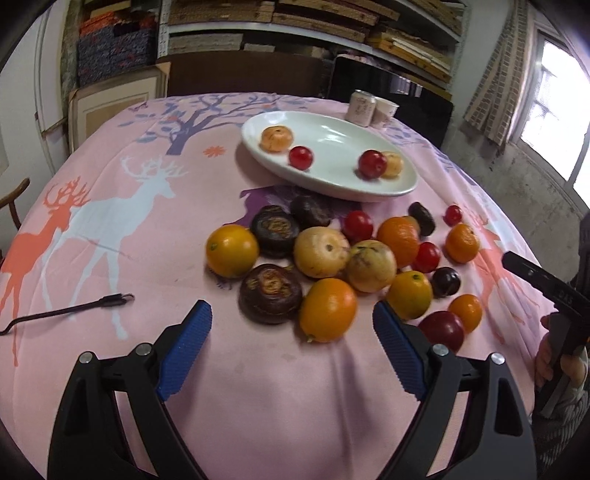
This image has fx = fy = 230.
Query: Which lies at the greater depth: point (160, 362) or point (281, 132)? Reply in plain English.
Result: It would be point (281, 132).
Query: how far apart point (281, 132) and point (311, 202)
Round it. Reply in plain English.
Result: That's roughly 0.14 meters.
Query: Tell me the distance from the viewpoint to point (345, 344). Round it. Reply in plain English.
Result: I'd estimate 0.14 meters.
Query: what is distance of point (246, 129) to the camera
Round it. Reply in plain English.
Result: 0.27 meters or so.
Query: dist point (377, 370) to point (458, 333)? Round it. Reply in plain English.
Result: roughly 0.06 meters
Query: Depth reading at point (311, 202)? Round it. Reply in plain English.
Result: It's roughly 0.20 meters from the lens.
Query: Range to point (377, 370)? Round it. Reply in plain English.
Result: It's roughly 0.13 meters from the lens.
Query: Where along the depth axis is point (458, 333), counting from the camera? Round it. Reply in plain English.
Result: Around 0.12 meters.
